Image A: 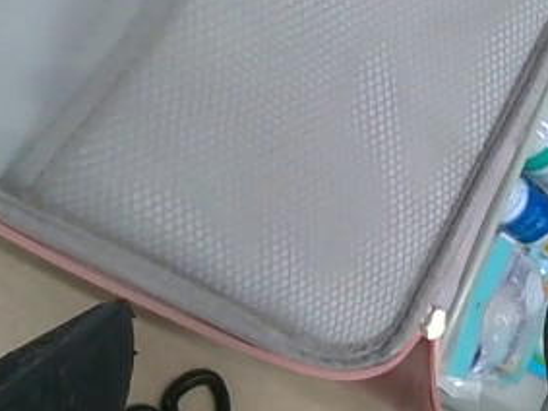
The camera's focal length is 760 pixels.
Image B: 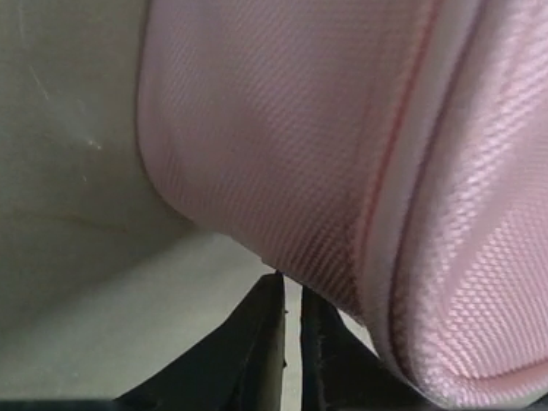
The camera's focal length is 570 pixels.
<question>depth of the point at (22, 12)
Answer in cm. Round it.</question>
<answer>About 12 cm</answer>
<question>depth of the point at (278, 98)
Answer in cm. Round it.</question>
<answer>About 10 cm</answer>
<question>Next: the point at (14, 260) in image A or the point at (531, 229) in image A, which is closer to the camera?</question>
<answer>The point at (14, 260) in image A</answer>
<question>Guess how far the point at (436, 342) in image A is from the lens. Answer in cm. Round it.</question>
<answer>About 31 cm</answer>
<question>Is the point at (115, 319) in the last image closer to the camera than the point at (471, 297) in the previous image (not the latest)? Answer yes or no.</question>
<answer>Yes</answer>
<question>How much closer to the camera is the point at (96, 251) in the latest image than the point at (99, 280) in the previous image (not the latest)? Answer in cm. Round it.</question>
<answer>12 cm</answer>
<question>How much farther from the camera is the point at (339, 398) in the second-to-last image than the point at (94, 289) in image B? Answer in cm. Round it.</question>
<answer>25 cm</answer>
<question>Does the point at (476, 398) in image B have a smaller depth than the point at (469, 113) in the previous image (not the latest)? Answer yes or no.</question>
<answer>Yes</answer>
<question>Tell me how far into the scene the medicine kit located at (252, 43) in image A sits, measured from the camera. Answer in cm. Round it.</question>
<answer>About 28 cm</answer>
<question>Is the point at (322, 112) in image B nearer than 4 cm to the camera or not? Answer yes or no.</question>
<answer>No</answer>
